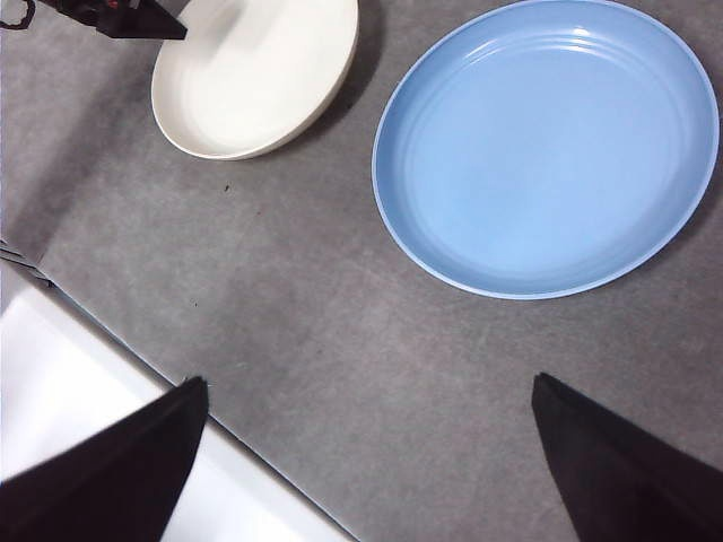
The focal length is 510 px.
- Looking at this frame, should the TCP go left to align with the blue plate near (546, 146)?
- No.
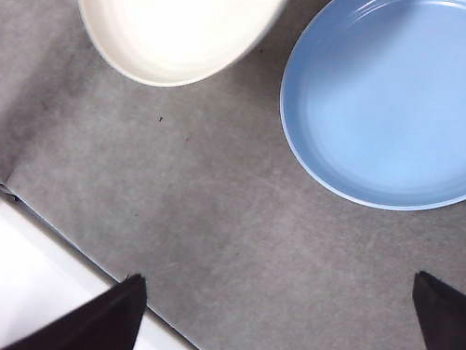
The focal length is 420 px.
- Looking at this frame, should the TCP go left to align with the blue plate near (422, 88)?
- No.
